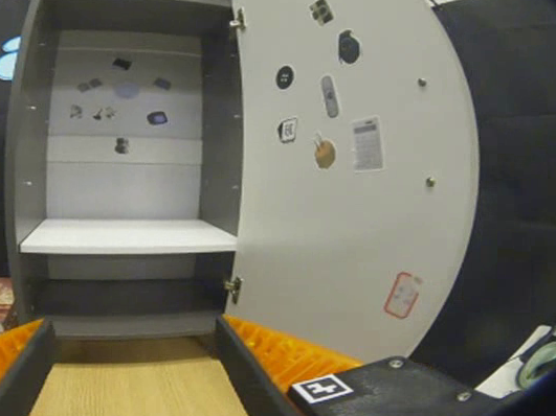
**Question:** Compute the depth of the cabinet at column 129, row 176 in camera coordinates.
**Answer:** Approximately 73.3 centimetres

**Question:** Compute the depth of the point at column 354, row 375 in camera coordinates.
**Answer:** Approximately 8.7 centimetres

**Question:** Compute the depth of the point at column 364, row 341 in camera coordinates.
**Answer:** Approximately 30.8 centimetres

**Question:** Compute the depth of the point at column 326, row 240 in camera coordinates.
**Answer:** Approximately 38.7 centimetres

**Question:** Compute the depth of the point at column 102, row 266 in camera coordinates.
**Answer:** Approximately 70.9 centimetres

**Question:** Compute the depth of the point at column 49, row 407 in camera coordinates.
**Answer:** Approximately 31.4 centimetres

